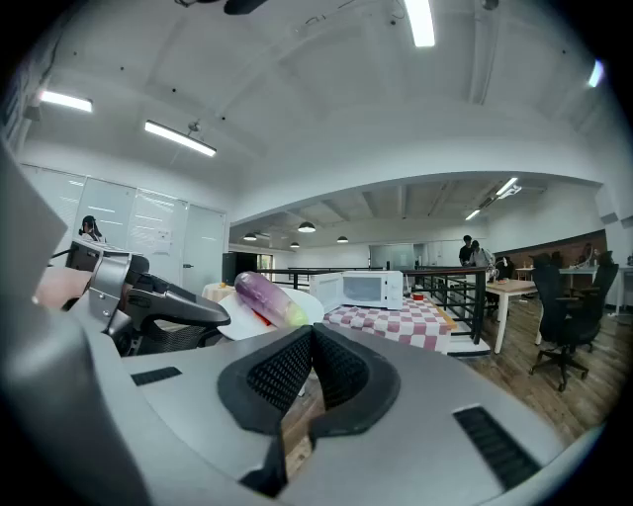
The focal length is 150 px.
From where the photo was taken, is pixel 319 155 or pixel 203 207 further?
pixel 203 207

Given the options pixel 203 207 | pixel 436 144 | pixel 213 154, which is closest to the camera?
pixel 436 144

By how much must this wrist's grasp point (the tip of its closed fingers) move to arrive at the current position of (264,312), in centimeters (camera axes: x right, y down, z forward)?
(-6.5, 3.4, 8.5)

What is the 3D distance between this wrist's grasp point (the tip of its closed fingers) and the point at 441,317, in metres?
0.958

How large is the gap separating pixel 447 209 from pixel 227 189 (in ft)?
24.793

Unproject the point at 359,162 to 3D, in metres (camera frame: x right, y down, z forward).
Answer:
(0.649, -1.322, 2.024)

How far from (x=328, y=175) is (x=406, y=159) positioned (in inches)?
46.97

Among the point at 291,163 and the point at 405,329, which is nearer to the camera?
the point at 405,329

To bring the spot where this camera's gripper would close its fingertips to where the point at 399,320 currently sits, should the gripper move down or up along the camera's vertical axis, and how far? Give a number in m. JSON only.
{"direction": "down", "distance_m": 0.336}

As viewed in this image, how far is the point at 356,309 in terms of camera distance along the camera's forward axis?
978 mm

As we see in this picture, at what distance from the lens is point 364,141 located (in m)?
2.010

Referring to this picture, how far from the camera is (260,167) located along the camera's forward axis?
3.193m

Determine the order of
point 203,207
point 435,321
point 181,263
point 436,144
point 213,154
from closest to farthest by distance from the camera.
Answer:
1. point 435,321
2. point 436,144
3. point 213,154
4. point 181,263
5. point 203,207

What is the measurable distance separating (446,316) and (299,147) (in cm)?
333.6

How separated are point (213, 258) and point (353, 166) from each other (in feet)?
11.498

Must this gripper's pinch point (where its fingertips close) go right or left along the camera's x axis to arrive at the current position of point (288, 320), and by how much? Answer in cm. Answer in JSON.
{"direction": "left", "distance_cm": 2.9}

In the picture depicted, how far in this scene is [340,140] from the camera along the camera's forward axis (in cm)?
221.9

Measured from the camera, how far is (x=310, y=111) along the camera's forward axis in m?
2.147

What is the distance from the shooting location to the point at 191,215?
2704 millimetres

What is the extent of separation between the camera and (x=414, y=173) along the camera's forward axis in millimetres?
1622

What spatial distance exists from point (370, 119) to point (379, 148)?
28.05 inches

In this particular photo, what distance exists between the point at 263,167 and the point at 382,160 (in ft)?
8.596

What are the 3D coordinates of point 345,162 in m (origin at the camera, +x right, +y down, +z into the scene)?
(0.459, -1.380, 2.138)

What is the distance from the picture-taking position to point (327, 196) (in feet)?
7.662

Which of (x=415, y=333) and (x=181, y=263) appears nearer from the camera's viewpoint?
(x=415, y=333)

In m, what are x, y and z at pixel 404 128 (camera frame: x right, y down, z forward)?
(1.321, -1.830, 1.694)

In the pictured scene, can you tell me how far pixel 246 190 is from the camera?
337.7cm
